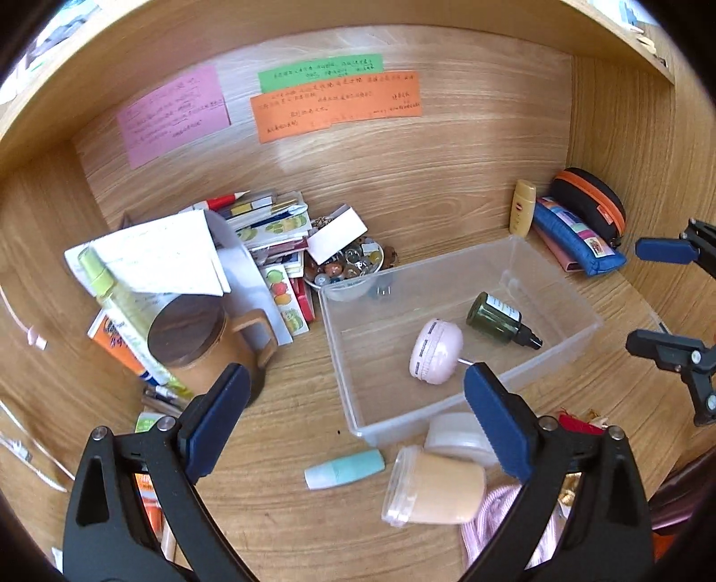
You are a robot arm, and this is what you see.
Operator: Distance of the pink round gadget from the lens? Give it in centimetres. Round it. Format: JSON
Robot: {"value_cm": 22}
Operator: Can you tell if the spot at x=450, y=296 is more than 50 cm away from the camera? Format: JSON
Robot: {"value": false}
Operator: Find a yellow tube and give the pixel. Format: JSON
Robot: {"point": [523, 207]}
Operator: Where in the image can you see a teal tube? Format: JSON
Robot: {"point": [345, 469]}
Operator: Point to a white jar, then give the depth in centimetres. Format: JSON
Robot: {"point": [461, 437], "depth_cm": 17}
